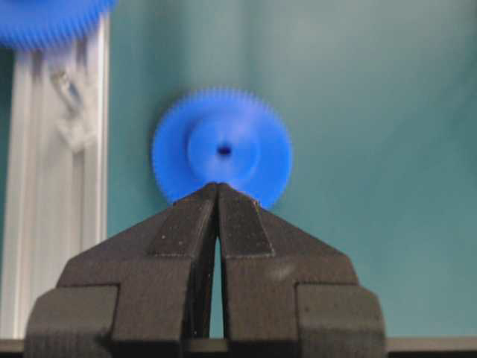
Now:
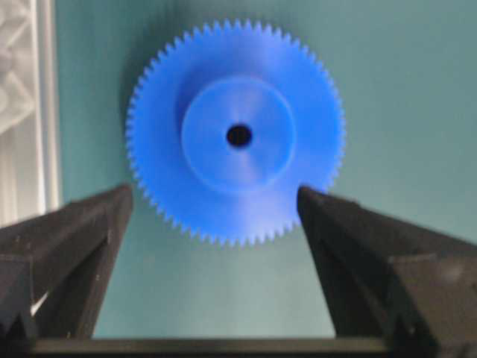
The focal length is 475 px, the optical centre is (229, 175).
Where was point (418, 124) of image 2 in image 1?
[346, 163]
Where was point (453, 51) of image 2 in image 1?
[362, 120]
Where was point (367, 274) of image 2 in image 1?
on the gripper
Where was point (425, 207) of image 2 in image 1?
[357, 213]
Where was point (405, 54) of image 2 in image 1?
[333, 124]
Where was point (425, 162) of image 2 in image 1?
[354, 185]
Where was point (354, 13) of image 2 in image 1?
[299, 101]
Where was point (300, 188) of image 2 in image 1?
on the gripper
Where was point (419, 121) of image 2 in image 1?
[347, 162]
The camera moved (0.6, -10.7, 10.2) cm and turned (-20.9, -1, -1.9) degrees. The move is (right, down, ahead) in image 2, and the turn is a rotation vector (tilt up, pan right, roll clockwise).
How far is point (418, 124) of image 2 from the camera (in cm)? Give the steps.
Same point in image 1: (346, 163)
Lens distortion: small
With the camera's turn undone = (346, 163) rotated by (20.9, 1, 1.9) degrees = (368, -16)
Parallax in y = -16 − 124 = -140 px
Pixels from centre = -16 − 175 = -191 px
Depth = (focal length × move down − pixels from centre × move ahead) / parallax = (475 × (-10.7) − (-191) × 10.2) / (-140) = (-5082.5 − (-1948.2)) / (-140) = -3134.3 / (-140) = 22.4 cm
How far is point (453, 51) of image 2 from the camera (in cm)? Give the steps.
Same point in image 1: (362, 120)
Lens distortion: small
With the camera's turn undone = (362, 120) rotated by (20.9, 1, 1.9) degrees = (393, -68)
Parallax in y = -68 − 51 = -119 px
Pixels from centre = -68 − 175 = -243 px
Depth = (focal length × move down − pixels from centre × move ahead) / parallax = (475 × (-10.7) − (-243) × 10.2) / (-119) = (-5082.5 − (-2478.6)) / (-119) = -2603.9 / (-119) = 21.9 cm
